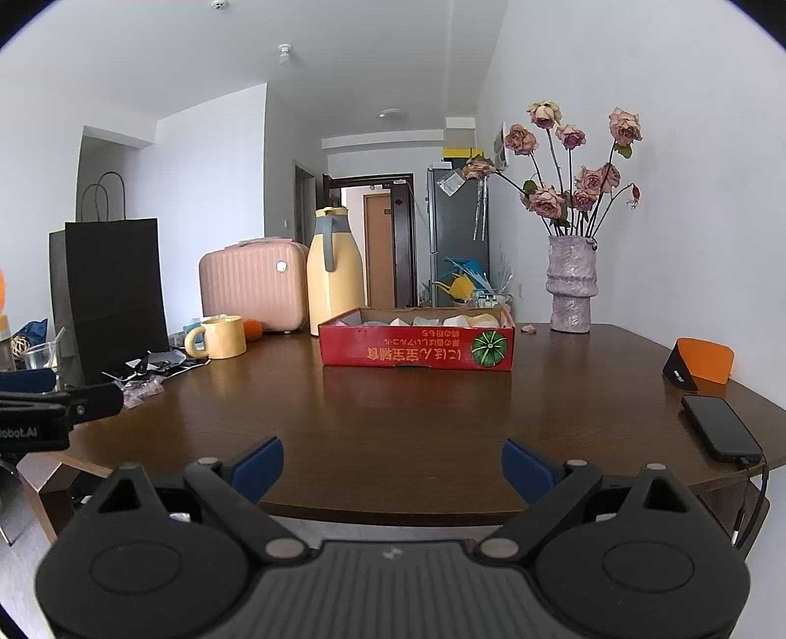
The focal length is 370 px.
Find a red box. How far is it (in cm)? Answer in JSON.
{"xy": [416, 349], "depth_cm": 59.3}
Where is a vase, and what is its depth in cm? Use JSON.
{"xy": [570, 285], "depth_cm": 80.8}
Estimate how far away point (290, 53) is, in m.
2.130
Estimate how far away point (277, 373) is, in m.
0.606
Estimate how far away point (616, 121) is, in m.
0.540
